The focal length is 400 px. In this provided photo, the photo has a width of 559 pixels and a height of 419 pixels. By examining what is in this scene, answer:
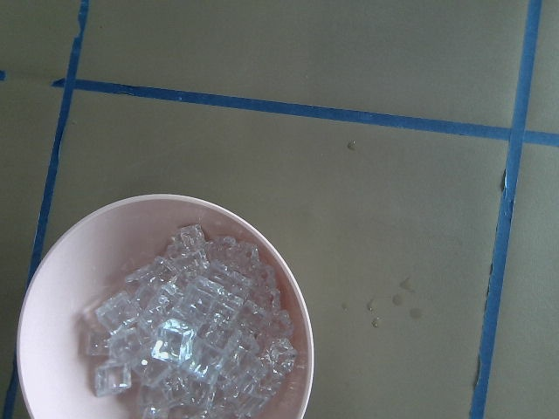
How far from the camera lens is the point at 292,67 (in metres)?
0.358

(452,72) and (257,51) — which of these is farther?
(257,51)

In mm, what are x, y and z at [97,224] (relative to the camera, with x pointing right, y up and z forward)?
(-128, -12, 281)

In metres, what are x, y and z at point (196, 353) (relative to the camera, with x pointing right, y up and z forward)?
(-0.063, -0.109, 0.301)

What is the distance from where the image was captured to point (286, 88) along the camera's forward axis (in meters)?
0.357

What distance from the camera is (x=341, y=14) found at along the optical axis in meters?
0.355

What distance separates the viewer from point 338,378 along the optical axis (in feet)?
1.104

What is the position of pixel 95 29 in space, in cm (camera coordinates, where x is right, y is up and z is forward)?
(-17.7, 17.2, 38.7)

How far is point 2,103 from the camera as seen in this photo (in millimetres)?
396

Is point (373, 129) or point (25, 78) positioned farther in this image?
point (25, 78)

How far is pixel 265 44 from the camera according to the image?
1.189 feet

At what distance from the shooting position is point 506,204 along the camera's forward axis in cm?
32.7

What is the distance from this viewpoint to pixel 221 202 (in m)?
0.360

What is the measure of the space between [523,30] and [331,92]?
0.541 feet

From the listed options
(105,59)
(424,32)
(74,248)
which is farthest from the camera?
(105,59)

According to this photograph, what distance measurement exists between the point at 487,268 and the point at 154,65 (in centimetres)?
34.1

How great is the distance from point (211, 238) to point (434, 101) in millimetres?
217

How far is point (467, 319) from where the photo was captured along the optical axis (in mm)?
325

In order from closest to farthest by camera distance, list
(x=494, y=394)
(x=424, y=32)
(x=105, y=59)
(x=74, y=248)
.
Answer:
(x=74, y=248) → (x=494, y=394) → (x=424, y=32) → (x=105, y=59)

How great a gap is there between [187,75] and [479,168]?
26.8 cm

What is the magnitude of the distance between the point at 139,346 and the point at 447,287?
0.250 meters

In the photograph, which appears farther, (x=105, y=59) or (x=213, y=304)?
(x=105, y=59)

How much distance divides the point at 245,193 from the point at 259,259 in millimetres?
71
